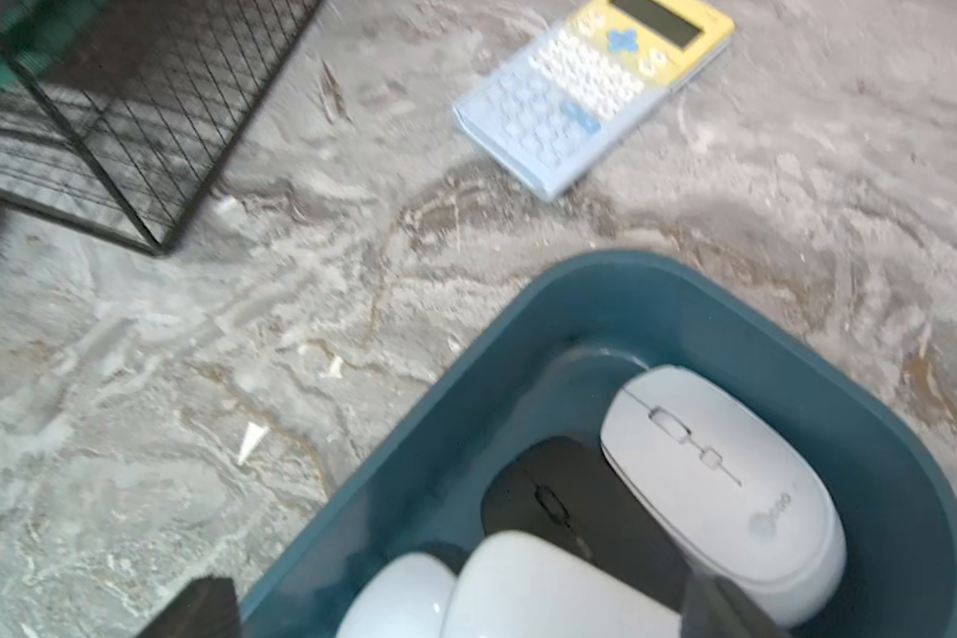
Is the white mouse seen at (708, 466)'s width under 3.8 inches?
yes
depth of the white mouse seen at (708, 466)
Measure in inches. Digits only.
9.4
